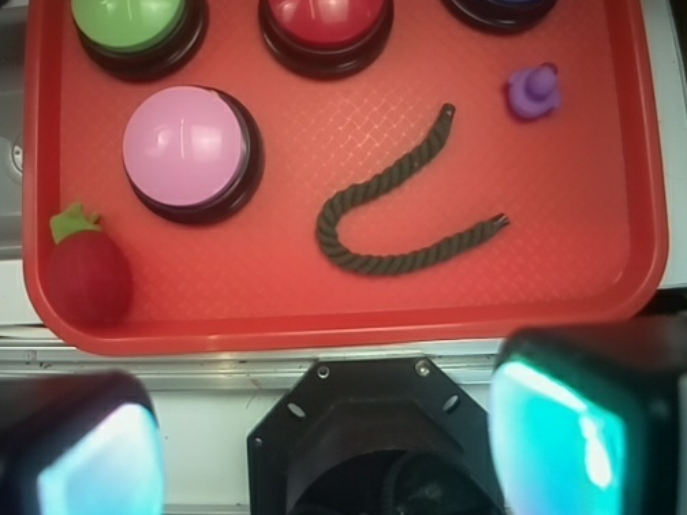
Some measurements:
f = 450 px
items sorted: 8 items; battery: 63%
The spot at pixel x=190, y=103 nearer to the lens than the spot at pixel x=682, y=47? True or false?
=> True.
Depth reading at the orange tray seen at x=574, y=178? [inches]
=> 11.6
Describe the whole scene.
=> A red tray with a textured surface sits on a light surface, seen from above. In it are several round push buttons with black bases, a dark twisted rope, a small purple toy and a soft-looking red item with a green top. Black gripper parts with glowing bluish-green tips show along the bottom of the view.
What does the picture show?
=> A red tray holds round coloured buttons, a piece of twisted rope, a small purple toy and a red object with a green top.
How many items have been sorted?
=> 8 items have been sorted.
Now find how far the orange tray seen at x=574, y=178 is from the spot at pixel x=347, y=405. [inches]
=> 8.1
